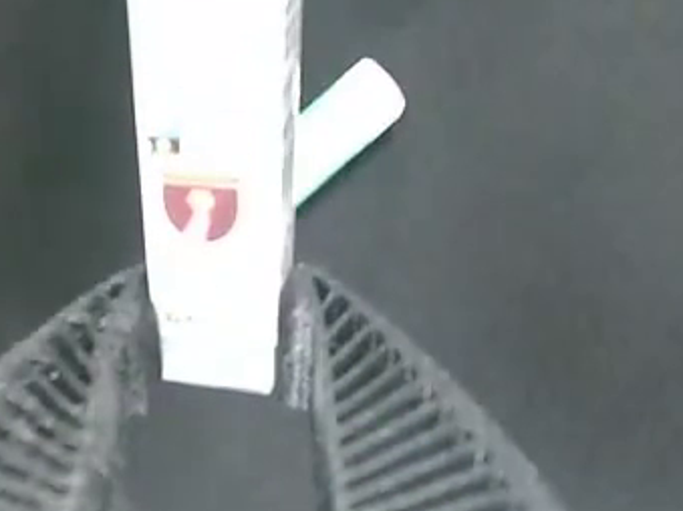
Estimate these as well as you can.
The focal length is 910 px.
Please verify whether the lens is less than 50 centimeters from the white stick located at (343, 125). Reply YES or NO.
YES
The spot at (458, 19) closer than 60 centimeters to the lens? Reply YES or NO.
YES
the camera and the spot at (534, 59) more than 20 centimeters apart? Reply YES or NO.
YES
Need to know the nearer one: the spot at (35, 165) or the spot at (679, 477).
the spot at (35, 165)
